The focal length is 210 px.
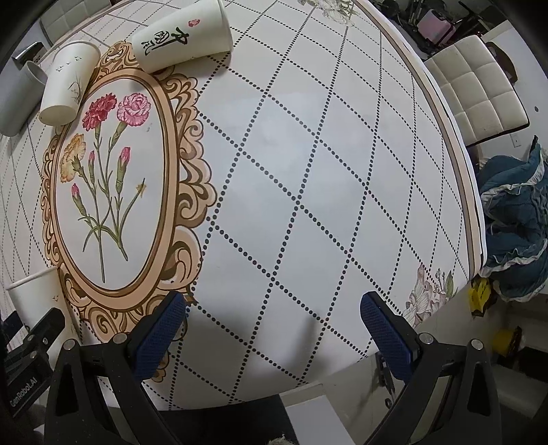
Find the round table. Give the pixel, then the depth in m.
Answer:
(308,170), 0.176 m

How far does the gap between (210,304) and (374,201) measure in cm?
17.6

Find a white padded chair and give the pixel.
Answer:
(476, 85)

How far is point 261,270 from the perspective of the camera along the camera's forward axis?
16.5 centimetres

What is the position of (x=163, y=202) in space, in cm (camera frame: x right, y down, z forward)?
(-8.6, -2.2, 15.5)

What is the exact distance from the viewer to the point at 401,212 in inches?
7.46

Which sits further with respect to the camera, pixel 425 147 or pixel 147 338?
pixel 425 147

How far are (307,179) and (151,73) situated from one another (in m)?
0.21

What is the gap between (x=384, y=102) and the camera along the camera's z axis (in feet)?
0.64

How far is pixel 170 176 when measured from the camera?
0.16 metres

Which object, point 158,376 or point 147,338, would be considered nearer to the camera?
point 147,338

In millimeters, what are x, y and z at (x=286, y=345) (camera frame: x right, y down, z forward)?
(15, 103, 165)

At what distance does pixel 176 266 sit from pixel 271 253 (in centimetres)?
7.8

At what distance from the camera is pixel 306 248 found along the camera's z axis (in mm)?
172

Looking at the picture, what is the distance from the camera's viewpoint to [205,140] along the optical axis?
0.16 m

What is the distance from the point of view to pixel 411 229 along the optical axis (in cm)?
19.1

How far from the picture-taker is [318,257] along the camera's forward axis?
0.570 ft

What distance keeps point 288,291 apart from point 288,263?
0.02 meters
